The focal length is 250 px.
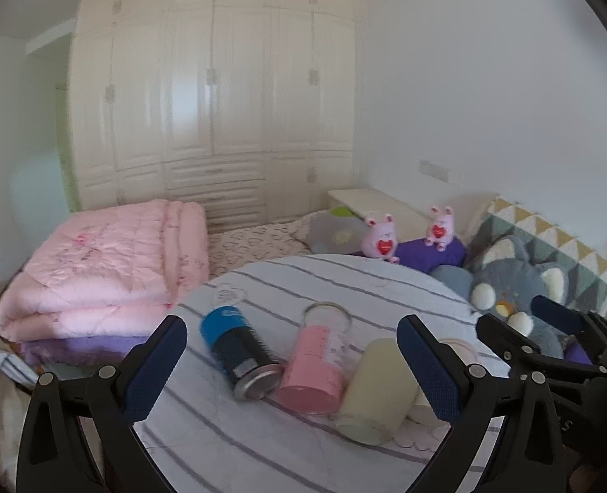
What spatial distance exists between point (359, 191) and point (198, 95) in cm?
142.1

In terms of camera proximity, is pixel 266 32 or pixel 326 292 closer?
pixel 326 292

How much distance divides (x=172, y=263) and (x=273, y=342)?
708mm

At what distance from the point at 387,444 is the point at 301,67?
2.17 metres

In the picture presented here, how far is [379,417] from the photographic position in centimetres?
18.3

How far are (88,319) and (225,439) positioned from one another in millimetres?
755

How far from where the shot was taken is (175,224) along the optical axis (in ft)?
3.84

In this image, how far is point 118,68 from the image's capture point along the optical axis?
1133mm

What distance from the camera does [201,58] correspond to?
136.6 centimetres

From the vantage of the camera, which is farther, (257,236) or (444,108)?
(257,236)

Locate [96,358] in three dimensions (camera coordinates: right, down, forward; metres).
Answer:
(-0.792, 0.441, 0.664)

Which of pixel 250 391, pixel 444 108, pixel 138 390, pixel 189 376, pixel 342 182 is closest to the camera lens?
pixel 138 390

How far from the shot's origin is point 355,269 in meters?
0.51

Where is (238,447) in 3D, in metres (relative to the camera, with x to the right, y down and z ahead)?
(-0.062, 0.206, 0.193)

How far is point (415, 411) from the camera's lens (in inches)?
8.35

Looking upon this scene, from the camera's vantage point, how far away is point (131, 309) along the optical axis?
2.205 ft

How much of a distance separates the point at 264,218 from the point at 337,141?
91.5 cm

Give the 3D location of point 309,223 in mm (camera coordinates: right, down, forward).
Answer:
(36, -134, 1513)

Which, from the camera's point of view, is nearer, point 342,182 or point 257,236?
point 257,236

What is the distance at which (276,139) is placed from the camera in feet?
6.13

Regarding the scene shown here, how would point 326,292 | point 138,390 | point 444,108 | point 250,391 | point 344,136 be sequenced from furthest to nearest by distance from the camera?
point 344,136 > point 444,108 > point 326,292 > point 250,391 > point 138,390

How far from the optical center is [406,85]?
1.34 metres

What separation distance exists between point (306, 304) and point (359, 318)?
0.09 meters
